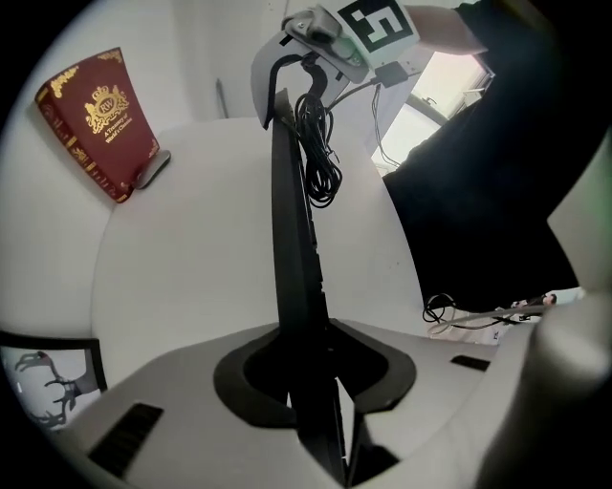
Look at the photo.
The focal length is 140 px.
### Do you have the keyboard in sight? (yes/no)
yes

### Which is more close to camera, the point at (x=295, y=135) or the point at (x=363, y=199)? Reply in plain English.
Of the point at (x=295, y=135) and the point at (x=363, y=199), the camera is closer to the point at (x=295, y=135).

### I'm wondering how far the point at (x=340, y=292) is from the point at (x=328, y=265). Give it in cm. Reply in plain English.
The distance from the point at (x=328, y=265) to the point at (x=340, y=292) is 4.2 cm.

